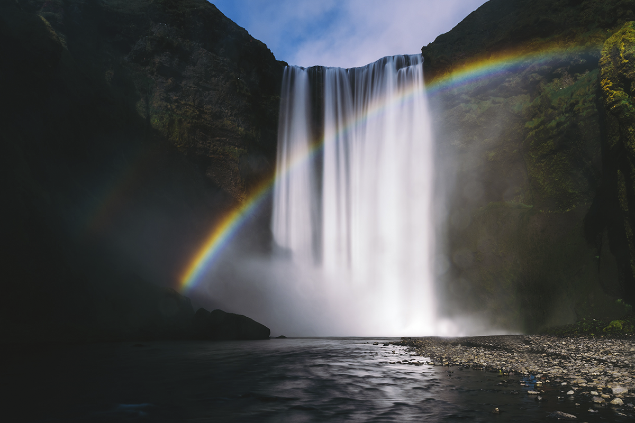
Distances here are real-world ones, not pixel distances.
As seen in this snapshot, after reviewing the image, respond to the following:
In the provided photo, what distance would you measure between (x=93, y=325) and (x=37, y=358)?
6684 millimetres

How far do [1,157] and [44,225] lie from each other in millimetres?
3611

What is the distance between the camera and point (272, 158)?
33.2 meters

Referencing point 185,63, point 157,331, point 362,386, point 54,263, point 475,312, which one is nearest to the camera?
point 362,386

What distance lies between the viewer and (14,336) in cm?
1538

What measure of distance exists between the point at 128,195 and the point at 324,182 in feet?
53.7

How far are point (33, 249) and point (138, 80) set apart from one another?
16161 millimetres

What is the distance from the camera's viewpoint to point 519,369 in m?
8.97

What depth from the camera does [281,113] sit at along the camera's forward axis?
3391cm

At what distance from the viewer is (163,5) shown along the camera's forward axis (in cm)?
2939

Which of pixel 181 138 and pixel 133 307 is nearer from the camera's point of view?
pixel 133 307

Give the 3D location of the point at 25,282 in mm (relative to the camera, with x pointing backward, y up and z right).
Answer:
(-16219, -3200, -13123)

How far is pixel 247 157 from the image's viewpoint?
3055cm

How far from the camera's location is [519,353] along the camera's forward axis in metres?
11.7

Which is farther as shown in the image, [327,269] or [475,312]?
[327,269]

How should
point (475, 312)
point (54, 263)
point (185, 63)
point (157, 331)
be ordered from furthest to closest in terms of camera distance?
point (185, 63), point (475, 312), point (157, 331), point (54, 263)

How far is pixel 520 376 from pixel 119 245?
2452 centimetres

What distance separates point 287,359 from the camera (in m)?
12.8

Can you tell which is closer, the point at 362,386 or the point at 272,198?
the point at 362,386

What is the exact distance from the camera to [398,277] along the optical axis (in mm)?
29406

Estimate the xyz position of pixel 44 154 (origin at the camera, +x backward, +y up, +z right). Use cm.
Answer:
(-2042, 322, -1547)

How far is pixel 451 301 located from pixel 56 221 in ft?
83.7

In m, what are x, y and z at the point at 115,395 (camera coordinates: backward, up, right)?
(-7.41, -3.79, -4.15)
